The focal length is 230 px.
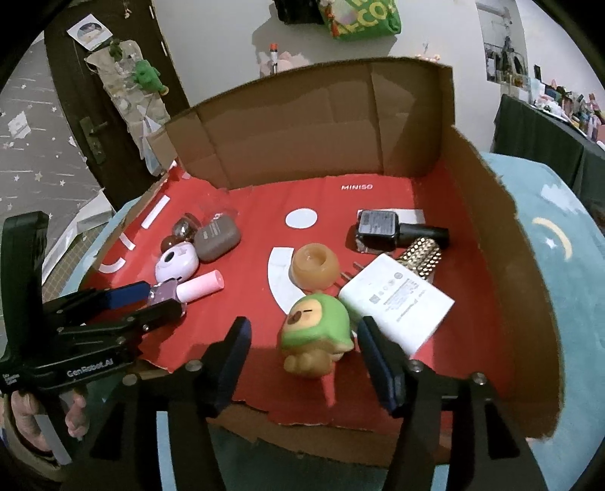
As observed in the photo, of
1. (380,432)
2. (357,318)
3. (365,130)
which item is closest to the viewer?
(380,432)

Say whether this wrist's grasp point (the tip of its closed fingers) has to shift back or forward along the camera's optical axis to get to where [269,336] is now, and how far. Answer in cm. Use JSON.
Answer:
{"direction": "forward", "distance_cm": 2.4}

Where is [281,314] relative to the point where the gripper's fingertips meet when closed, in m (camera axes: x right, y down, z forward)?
(-0.016, 0.001, 0.034)

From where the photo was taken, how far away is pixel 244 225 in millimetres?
246

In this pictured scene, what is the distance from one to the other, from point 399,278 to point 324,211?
0.404 feet

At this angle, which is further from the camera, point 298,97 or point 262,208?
point 262,208

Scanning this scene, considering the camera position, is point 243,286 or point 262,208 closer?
point 243,286

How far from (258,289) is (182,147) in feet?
0.818

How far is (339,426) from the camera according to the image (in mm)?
98

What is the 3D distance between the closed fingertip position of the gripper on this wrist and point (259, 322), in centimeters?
4.7

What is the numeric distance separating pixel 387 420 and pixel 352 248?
13.4 centimetres

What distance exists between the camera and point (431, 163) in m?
0.215

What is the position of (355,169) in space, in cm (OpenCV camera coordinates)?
(6.1, -10.9, 25.2)

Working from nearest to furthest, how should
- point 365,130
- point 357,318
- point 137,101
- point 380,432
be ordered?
point 380,432 < point 357,318 < point 365,130 < point 137,101

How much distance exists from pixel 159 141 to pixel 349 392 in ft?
1.180

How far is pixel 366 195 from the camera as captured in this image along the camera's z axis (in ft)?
0.765

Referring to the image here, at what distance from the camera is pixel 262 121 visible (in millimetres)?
228

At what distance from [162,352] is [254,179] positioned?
240 millimetres

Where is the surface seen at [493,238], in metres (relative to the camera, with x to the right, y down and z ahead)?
(0.114, -0.014, 0.104)

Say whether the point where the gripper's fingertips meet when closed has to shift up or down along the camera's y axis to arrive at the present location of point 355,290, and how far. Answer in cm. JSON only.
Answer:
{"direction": "up", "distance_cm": 2.0}

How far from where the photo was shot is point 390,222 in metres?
0.170

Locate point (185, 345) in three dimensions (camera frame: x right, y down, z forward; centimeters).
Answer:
(-9.5, 6.7, 16.1)

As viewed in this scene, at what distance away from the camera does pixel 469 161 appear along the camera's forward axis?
0.421 ft

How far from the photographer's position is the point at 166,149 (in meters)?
0.263

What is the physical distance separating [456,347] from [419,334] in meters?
0.037

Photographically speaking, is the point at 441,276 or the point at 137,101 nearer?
the point at 441,276

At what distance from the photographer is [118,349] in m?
0.092
